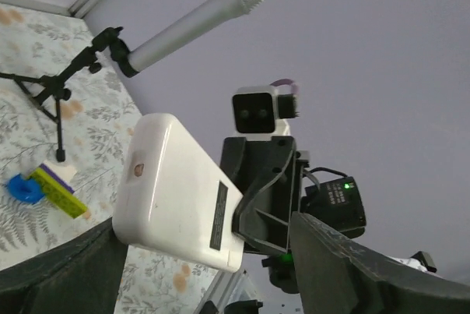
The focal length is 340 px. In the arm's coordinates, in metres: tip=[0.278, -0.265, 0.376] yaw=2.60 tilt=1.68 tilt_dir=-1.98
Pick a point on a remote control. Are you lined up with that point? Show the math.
Remote control: pixel (178, 192)
Where the gripper would land if lowered vertically: (202, 225)
Error right in the image ≈ -0.024 m
Error up in the image ≈ -0.003 m
Image right, in the arm's axes = (cos(yaw), sin(yaw)) = (cos(2.60), sin(2.60)) = (-0.857, 0.516)
Image up, in the arm's axes = (-sin(yaw), cos(yaw)) = (-0.516, -0.857)
Move = error right × image right + error up × image up = -0.024 × (-0.857, 0.516) + (-0.003) × (-0.516, -0.857) = (0.022, -0.010) m
Target = tip + move = (0.278, -0.265) + (0.022, -0.010) = (0.300, -0.275) m
Length of the move = √(0.022² + (-0.010)²) = 0.024 m
Lined up (within 0.02 m)? 0.024 ≥ 0.02, so no
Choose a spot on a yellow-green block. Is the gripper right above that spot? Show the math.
Yellow-green block: pixel (59, 192)
Where the gripper would land if lowered vertically: (202, 225)
Error right in the image ≈ 0.038 m, after correcting for the viewing angle (in raw pixels, the point is left of the landing spot)
Error up in the image ≈ 0.271 m
Image right, in the arm's axes = (cos(yaw), sin(yaw)) = (cos(2.60), sin(2.60)) = (-0.857, 0.516)
Image up, in the arm's axes = (-sin(yaw), cos(yaw)) = (-0.516, -0.857)
Move = error right × image right + error up × image up = 0.038 × (-0.857, 0.516) + 0.271 × (-0.516, -0.857) = (-0.172, -0.213) m
Target = tip + move = (0.278, -0.265) + (-0.172, -0.213) = (0.106, -0.478) m
Length of the move = √((-0.172)² + (-0.213)²) = 0.274 m
Lined up (within 0.02 m)? 0.274 ≥ 0.02, so no
